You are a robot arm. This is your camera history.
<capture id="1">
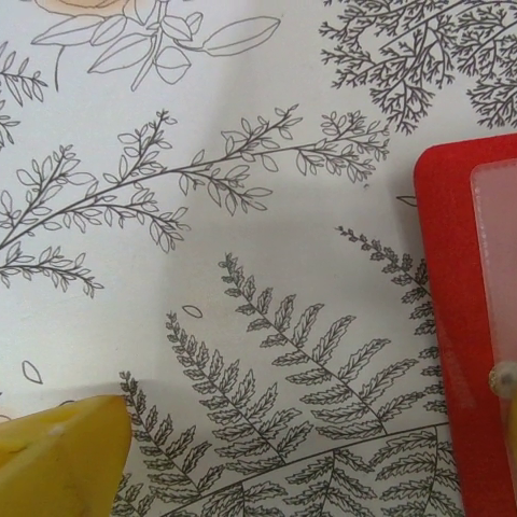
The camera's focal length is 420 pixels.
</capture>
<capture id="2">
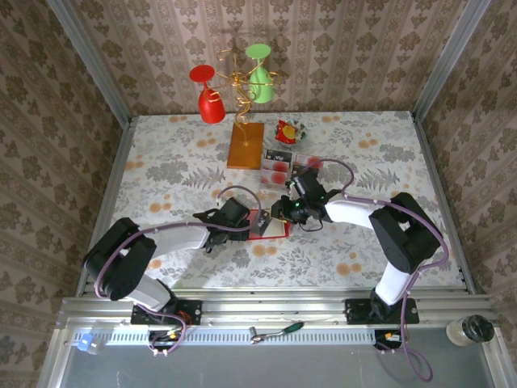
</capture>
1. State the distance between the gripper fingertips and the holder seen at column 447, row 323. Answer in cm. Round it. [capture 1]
3
